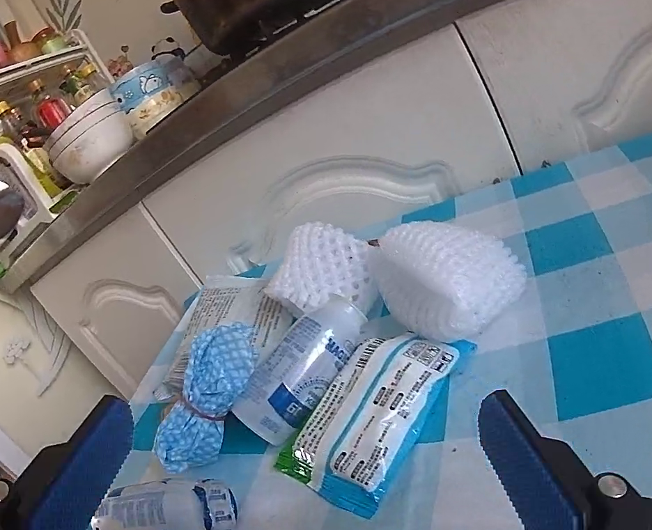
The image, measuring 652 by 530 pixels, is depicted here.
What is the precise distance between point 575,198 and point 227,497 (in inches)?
12.60

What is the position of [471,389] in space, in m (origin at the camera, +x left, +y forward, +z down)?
(-0.077, 0.210, 0.065)

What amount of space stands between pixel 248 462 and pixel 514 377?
16.5cm

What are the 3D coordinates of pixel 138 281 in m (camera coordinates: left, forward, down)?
(0.274, 0.585, 0.023)

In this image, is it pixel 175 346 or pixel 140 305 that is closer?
pixel 175 346

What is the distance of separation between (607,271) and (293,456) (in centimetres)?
21.5

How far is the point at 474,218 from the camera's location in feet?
1.146

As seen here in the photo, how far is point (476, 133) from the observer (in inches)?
14.45

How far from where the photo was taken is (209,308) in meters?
0.355

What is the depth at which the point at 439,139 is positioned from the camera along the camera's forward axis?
1.245 feet

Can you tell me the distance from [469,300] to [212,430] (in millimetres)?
169

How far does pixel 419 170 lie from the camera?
40.2 cm

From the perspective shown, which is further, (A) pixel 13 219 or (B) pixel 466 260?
(A) pixel 13 219

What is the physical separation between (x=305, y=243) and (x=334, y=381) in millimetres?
102

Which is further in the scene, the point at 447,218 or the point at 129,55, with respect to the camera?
the point at 129,55

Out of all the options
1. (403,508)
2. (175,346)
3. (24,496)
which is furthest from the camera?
(175,346)

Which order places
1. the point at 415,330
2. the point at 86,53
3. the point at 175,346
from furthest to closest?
the point at 86,53 > the point at 175,346 > the point at 415,330

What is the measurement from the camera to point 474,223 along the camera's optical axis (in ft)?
1.124

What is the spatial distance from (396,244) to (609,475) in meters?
0.192

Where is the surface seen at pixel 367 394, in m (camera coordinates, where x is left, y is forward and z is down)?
(-0.022, 0.217, 0.068)

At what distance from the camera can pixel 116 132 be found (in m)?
0.522

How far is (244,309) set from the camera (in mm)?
344

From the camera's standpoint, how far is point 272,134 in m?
0.414
